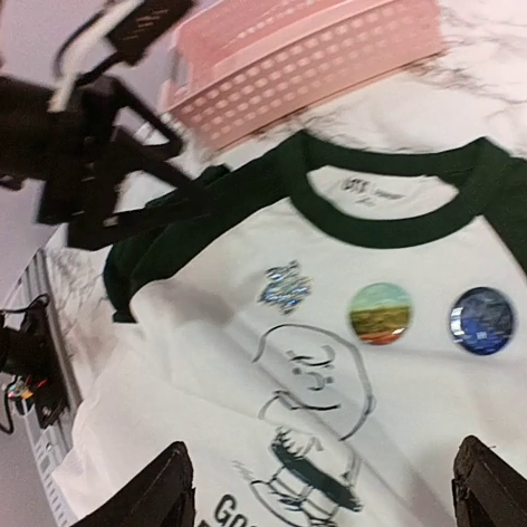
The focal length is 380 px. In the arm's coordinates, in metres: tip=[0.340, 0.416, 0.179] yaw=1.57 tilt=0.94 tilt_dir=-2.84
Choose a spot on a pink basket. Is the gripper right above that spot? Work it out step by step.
Pink basket: at (256, 60)
Going straight down, the gripper lands at: (412, 443)
Error right in the picture ~ -0.079 m
Error up in the picture ~ 0.305 m
Picture right, in the arm's axes = (cos(yaw), sin(yaw)) = (cos(1.57), sin(1.57)) = (0.001, 1.000)
Picture up, in the arm's axes = (-sin(yaw), cos(yaw)) = (-1.000, 0.001)
Move = error right * picture right + error up * picture up = -0.079 * (0.001, 1.000) + 0.305 * (-1.000, 0.001) = (-0.305, -0.079) m
New position = tip + move = (0.340, 0.416) + (-0.305, -0.079) = (0.035, 0.337) m
Distance to move = sqrt((-0.305)**2 + (-0.079)**2) = 0.315 m
Lined up (within 0.02 m)? 0.315 >= 0.02, so no
